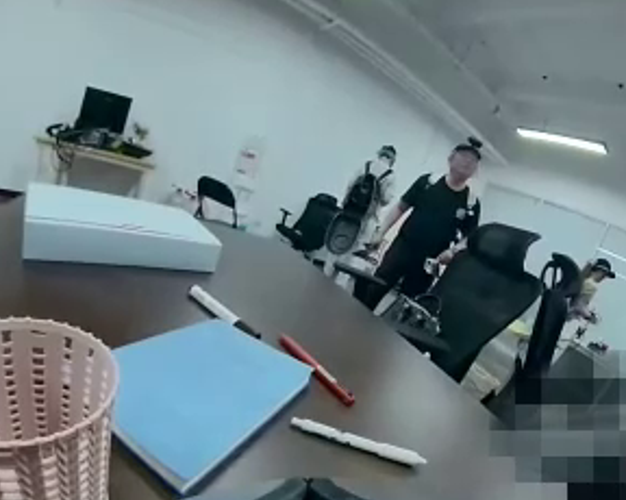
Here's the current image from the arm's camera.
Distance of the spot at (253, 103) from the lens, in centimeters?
369.6 cm
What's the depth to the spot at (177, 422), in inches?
8.4 in
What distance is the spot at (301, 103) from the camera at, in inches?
155.2 in
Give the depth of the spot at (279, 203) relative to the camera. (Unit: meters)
4.154 m
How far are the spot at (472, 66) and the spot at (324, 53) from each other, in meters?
2.344 m
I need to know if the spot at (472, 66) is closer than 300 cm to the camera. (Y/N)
N
